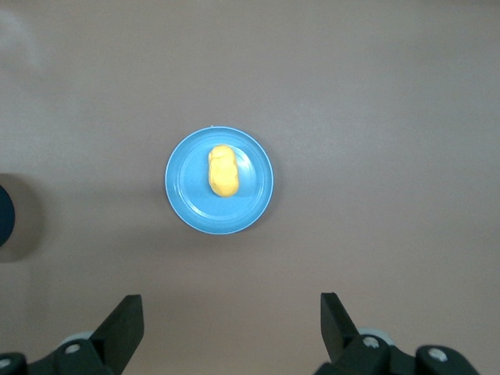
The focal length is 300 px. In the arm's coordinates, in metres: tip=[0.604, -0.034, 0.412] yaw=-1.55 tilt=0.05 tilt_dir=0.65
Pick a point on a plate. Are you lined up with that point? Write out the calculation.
Plate: at (255, 200)
Where the gripper would land: (250, 203)
Gap right in the picture ~ 0.009 m
Gap up in the picture ~ 0.006 m
Picture right, in the arm's axes = (cos(yaw), sin(yaw)) = (cos(-1.55), sin(-1.55)) = (0.021, -1.000)
Picture up, in the arm's axes = (-sin(yaw), cos(yaw)) = (1.000, 0.021)
Move = gap right * picture right + gap up * picture up = 0.009 * (0.021, -1.000) + 0.006 * (1.000, 0.021) = (0.006, -0.009) m
New position = tip + move = (0.604, -0.034) + (0.006, -0.009) = (0.610, -0.043) m
Distance to move = sqrt(0.006**2 + (-0.009)**2) = 0.011 m
Lined up (within 0.02 m)? 0.011 < 0.02, so yes
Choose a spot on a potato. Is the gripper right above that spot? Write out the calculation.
Potato: at (224, 171)
Where the gripper would land: (250, 203)
Gap right in the picture ~ -0.043 m
Gap up in the picture ~ 0.062 m
Picture right, in the arm's axes = (cos(yaw), sin(yaw)) = (cos(-1.55), sin(-1.55)) = (0.021, -1.000)
Picture up, in the arm's axes = (-sin(yaw), cos(yaw)) = (1.000, 0.021)
Move = gap right * picture right + gap up * picture up = -0.043 * (0.021, -1.000) + 0.062 * (1.000, 0.021) = (0.061, 0.044) m
New position = tip + move = (0.604, -0.034) + (0.061, 0.044) = (0.665, 0.010) m
Distance to move = sqrt(0.061**2 + 0.044**2) = 0.075 m
Lined up (within 0.02 m)? 0.075 >= 0.02, so no
